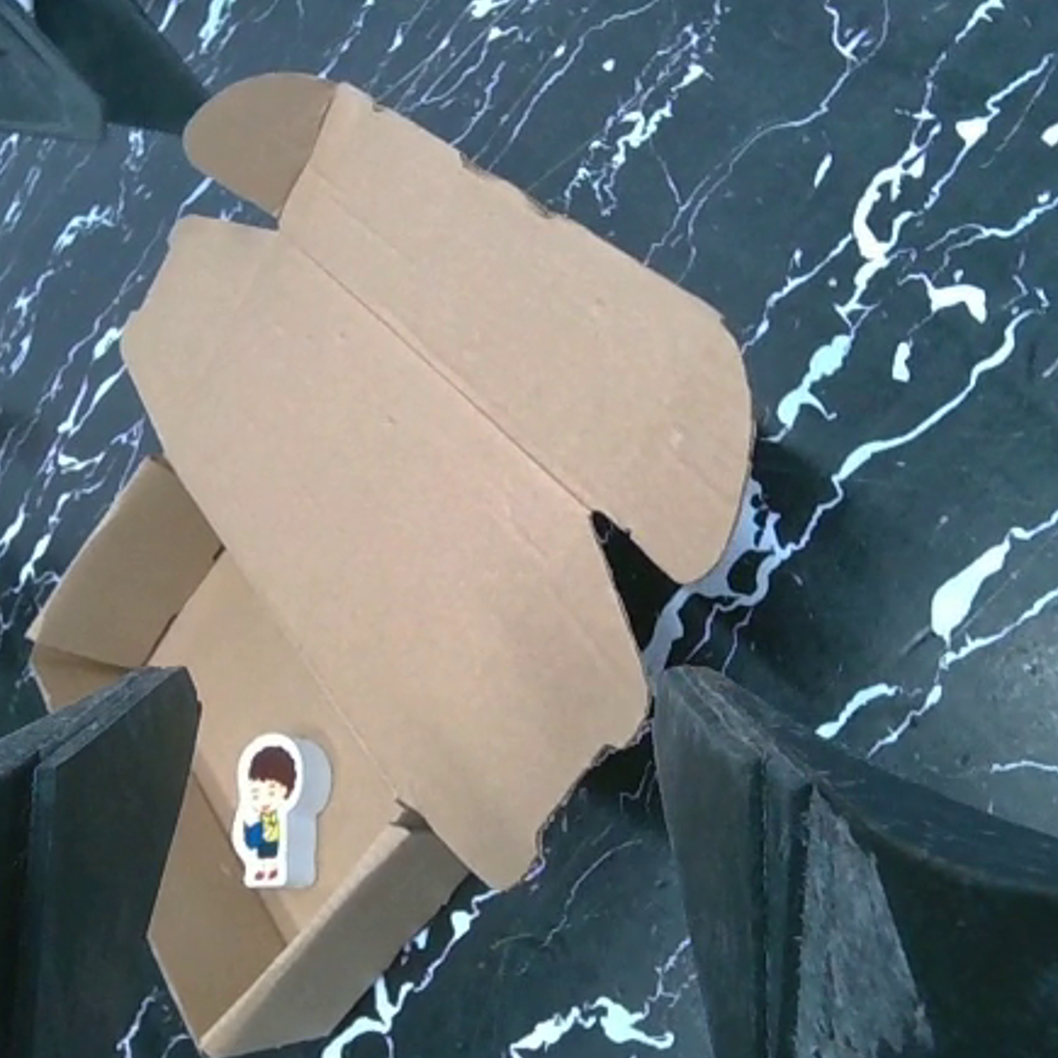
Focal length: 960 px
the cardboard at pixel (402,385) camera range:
26cm
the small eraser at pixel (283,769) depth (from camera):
32cm
